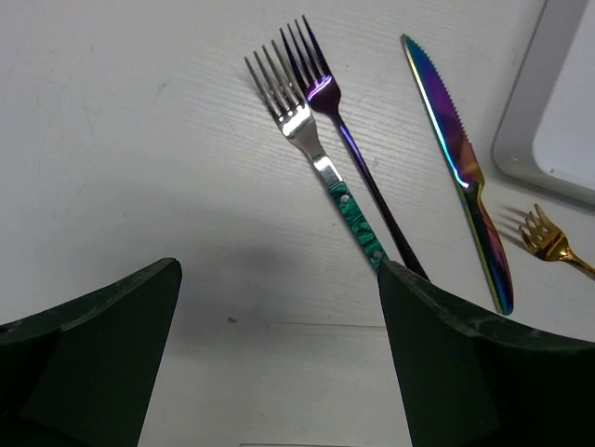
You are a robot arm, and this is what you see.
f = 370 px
Operator: Teleop here — fingers closer to the gold fork seen at (546,241) or the purple fork seen at (314,78)?
(A) the purple fork
(B) the gold fork
Robot: A
Operator: How far is it, along the gripper's heading, from the fingertips to the teal-handled fork seen at (288,107)?
(A) 36 millimetres
(B) 71 millimetres
(C) 19 millimetres
(D) 138 millimetres
Robot: D
Operator: Does the extended centerline of the gripper come within 35 millimetres of the teal-handled fork seen at (288,107)?
(A) No
(B) Yes
Robot: B
